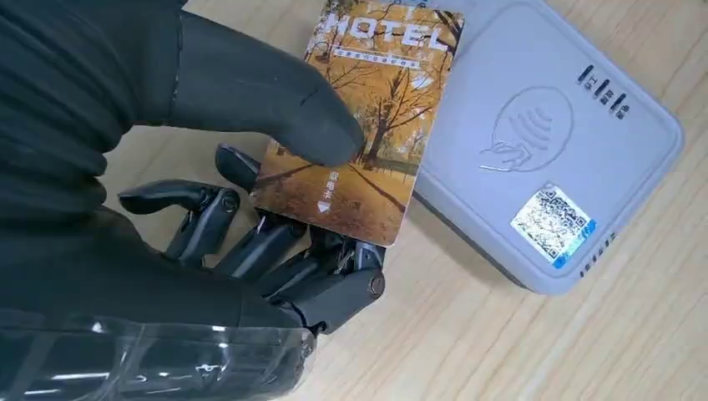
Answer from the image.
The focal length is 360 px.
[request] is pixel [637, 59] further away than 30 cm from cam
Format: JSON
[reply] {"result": false}
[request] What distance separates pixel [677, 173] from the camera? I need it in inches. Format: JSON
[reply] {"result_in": 5.3}
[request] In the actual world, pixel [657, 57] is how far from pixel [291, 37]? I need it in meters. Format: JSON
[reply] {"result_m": 0.144}
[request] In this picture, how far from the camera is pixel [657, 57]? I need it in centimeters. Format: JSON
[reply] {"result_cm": 13.7}
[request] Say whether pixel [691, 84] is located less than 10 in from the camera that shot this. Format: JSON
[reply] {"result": true}
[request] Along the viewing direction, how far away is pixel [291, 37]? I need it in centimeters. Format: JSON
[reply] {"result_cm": 15.0}
